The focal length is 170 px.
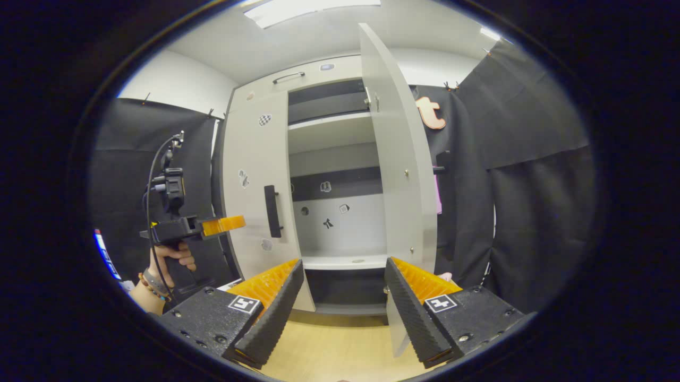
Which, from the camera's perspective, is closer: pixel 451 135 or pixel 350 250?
pixel 350 250

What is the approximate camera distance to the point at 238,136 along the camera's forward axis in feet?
1.456

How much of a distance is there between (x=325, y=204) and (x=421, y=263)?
60.3 cm

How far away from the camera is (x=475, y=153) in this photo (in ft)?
2.572

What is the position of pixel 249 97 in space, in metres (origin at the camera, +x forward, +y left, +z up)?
(0.442, 0.321, 0.392)

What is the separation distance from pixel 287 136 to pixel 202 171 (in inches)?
32.68

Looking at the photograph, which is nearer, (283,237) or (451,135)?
(283,237)

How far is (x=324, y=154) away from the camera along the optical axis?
0.696 metres

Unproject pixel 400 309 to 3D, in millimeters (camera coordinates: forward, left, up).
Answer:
(88, -42, -90)

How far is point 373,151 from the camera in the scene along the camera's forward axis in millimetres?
661

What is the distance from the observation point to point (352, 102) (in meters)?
0.527

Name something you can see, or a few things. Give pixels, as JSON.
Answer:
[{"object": "wood-toned floor", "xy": [340, 345]}]

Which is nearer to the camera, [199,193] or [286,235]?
[286,235]

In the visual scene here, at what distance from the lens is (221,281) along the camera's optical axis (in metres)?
0.846

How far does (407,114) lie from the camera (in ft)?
0.429

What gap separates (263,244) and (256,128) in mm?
405

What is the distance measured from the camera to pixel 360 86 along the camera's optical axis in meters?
0.435

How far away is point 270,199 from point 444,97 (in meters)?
1.227
